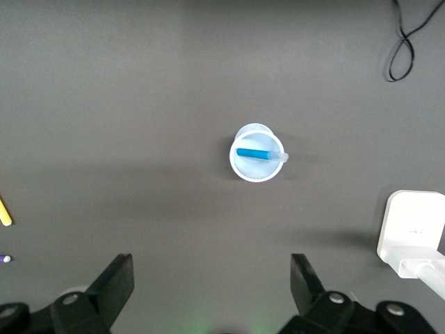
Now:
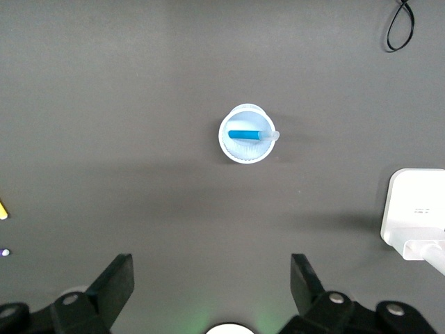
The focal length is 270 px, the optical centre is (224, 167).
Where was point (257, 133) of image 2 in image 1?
[266, 153]
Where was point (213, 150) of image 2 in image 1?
[221, 166]
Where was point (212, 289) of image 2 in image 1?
[212, 301]
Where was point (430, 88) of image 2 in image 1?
[427, 117]
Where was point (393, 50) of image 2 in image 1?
[394, 80]
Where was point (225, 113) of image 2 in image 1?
[235, 130]
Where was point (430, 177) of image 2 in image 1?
[425, 199]
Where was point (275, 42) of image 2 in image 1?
[285, 67]
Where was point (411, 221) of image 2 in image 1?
[406, 240]
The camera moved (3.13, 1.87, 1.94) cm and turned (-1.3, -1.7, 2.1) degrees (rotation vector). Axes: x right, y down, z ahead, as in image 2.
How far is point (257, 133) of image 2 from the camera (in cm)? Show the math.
In image 1: (266, 153)
Lens distortion: small
With the camera's turn undone = (266, 153) rotated by (1.3, 1.7, -2.1) degrees = (274, 145)
Shift in x = 274 − 257 = 17 px
Pixels from centre = 274 − 224 = 50 px
Depth = (focal length × move right − pixels from centre × move ahead) / shift = (270 × 3.13 − 50 × 1.94) / 17 = (845.1 − 97) / 17 = 748.1 / 17 = 44.0 cm
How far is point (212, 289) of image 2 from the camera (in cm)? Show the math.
In image 1: (212, 301)
Lens distortion: small
With the camera's turn undone = (212, 301) rotated by (1.3, 1.7, -2.1) degrees = (225, 294)
Shift in x = 225 − 212 = 13 px
Pixels from centre = 225 − 224 = 1 px
Depth = (focal length × move right − pixels from centre × move ahead) / shift = (270 × 3.13 − 1 × 1.94) / 13 = (845.1 − 1.94) / 13 = 843.16 / 13 = 64.9 cm
